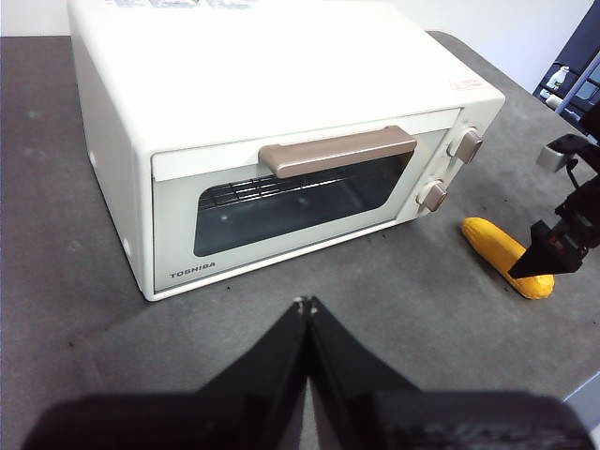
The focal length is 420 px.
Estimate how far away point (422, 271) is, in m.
0.522
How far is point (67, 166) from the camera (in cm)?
49.4
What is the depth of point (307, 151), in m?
0.304
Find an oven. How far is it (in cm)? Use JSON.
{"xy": [281, 141], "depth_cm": 30.5}
